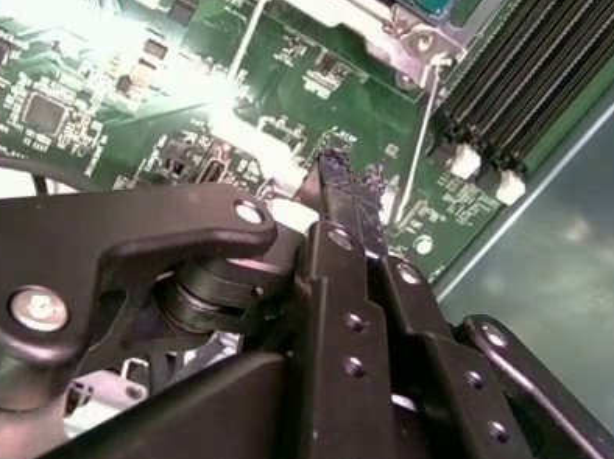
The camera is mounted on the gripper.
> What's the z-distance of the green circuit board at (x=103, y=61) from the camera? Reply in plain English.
20.0 centimetres.
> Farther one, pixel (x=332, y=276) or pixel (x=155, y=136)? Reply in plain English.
Farther: pixel (x=155, y=136)
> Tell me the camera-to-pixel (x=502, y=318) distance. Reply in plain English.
It's about 21.8 centimetres away.
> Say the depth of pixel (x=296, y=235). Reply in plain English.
Estimated at 12.9 centimetres.
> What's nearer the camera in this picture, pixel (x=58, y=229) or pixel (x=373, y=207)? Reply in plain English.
Pixel (x=58, y=229), by the look of it.
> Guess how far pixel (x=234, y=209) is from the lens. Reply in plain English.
It's about 11.3 centimetres away.
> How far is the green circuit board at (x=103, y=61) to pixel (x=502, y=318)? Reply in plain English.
Around 16.1 centimetres.
